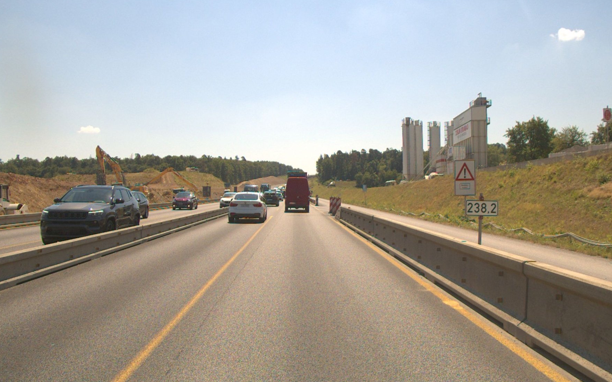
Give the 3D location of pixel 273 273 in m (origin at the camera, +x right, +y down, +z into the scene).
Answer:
(-0.63, 1.50, 10.69)

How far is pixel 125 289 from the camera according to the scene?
8818 millimetres

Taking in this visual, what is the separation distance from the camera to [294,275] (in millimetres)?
10271

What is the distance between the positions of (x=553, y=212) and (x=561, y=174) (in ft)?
21.4

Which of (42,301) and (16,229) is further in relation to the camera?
(16,229)

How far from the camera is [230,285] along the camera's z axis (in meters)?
9.30

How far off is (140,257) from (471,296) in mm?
7913

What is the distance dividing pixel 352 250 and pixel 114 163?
70533mm

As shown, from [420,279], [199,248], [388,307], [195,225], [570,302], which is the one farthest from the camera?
[195,225]

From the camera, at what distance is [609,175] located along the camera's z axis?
2731cm

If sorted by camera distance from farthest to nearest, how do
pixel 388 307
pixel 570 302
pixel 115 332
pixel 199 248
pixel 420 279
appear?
1. pixel 199 248
2. pixel 420 279
3. pixel 388 307
4. pixel 115 332
5. pixel 570 302

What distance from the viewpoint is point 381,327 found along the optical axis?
6.41m

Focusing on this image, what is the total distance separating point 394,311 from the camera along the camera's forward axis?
24.1ft

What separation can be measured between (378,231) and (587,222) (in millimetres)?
11234

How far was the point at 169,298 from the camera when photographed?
26.6 feet

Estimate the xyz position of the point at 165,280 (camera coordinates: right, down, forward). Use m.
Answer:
(-2.41, 1.47, 9.65)

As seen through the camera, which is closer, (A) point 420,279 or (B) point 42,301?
(B) point 42,301

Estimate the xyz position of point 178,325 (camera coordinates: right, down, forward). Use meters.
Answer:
(-1.48, 1.48, 6.51)

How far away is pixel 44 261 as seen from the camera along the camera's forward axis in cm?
1023

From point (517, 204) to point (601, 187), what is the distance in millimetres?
5951

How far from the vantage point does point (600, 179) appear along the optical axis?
2740cm

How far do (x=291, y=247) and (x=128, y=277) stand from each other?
20.3 feet

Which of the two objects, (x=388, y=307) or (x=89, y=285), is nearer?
(x=388, y=307)
